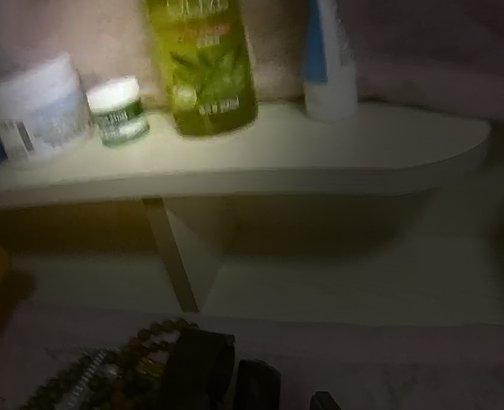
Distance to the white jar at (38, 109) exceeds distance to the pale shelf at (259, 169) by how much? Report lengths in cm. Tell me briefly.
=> The white jar at (38, 109) is 4.4 cm farther back.
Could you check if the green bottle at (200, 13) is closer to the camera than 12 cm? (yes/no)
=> no
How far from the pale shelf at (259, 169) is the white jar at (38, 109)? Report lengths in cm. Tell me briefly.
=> My estimate is 14.3 cm.
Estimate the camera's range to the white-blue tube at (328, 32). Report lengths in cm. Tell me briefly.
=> 16.4 cm, roughly.
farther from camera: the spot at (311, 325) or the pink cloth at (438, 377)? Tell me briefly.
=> The spot at (311, 325) sits farther back.
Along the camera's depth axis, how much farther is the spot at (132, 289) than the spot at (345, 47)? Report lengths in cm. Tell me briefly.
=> Something like 9.4 cm.
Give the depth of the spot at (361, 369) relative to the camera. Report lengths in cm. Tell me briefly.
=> The camera is 17.8 cm from the spot at (361, 369).
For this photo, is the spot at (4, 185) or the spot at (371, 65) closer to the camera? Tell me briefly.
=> The spot at (371, 65) sits closer.
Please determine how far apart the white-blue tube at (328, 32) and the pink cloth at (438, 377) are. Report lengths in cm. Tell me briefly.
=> Around 16.7 cm, point to point.
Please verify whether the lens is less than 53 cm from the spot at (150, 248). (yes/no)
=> yes
